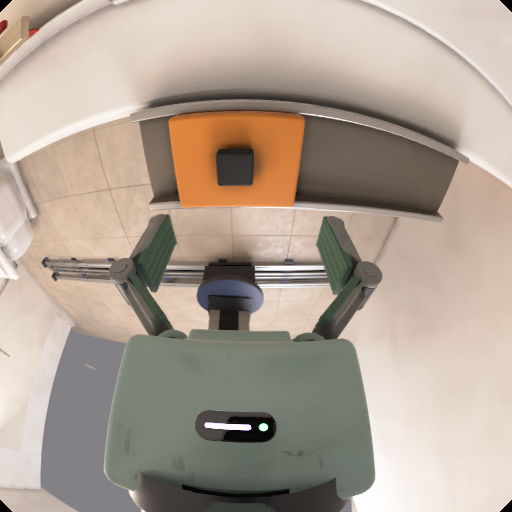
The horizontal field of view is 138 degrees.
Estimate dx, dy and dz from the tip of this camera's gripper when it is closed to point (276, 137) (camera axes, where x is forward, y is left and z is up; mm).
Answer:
(-11, -20, 59)

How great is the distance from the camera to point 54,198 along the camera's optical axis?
96.0 cm

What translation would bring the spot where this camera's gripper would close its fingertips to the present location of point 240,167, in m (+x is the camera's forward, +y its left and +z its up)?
(-0.009, 0.003, 0.038)

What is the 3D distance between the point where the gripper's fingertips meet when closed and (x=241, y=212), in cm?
105.5

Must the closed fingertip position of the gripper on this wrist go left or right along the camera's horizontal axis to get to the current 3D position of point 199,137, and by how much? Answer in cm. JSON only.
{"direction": "left", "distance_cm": 3.1}

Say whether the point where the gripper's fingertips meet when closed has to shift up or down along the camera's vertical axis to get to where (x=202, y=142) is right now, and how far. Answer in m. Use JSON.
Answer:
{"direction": "up", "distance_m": 0.057}

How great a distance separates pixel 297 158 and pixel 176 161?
0.08 metres

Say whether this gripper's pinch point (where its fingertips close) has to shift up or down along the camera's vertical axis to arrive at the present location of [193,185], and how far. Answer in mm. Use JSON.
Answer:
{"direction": "up", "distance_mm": 34}

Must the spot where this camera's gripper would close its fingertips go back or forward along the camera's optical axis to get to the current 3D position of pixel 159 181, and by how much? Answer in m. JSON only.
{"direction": "forward", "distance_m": 0.032}

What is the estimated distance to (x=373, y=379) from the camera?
131.3cm

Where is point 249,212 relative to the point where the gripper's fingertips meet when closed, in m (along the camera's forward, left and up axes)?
(1.030, 0.030, 0.224)

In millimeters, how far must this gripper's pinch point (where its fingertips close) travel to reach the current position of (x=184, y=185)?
59

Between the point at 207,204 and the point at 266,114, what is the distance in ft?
0.26

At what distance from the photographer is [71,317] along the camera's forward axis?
2.15m

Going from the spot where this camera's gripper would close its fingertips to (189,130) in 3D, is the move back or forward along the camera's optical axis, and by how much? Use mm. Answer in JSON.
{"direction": "back", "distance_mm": 18}

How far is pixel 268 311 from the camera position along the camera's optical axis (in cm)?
190.0

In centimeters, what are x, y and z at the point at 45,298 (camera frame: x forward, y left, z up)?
(169.1, 263.0, -53.1)

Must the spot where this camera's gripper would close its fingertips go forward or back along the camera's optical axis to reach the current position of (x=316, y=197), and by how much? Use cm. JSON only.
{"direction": "forward", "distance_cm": 4.5}

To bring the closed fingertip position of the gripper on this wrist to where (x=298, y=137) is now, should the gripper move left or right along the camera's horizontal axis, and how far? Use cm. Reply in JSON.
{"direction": "right", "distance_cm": 3.4}

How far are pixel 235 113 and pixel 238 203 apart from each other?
0.222ft
